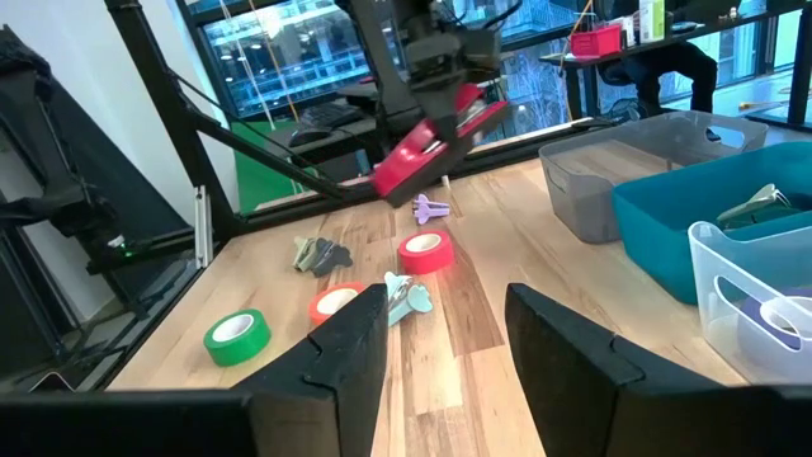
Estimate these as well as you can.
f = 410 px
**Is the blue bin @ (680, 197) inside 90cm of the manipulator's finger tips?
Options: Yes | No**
Yes

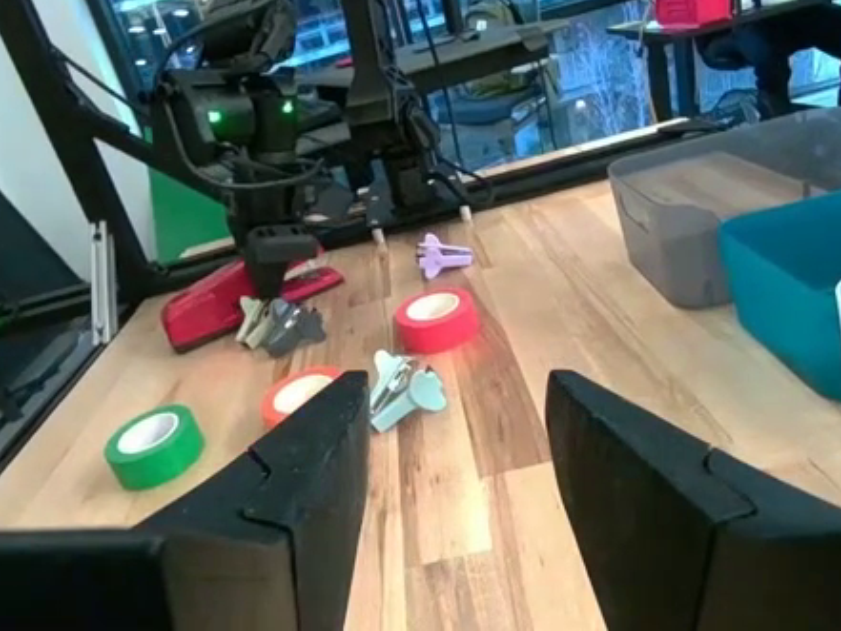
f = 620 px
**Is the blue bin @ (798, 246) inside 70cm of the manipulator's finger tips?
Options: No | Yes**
Yes

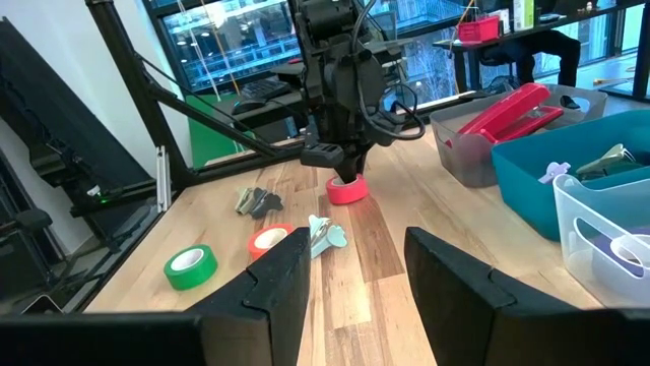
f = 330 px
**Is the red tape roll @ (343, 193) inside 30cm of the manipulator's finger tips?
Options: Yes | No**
No

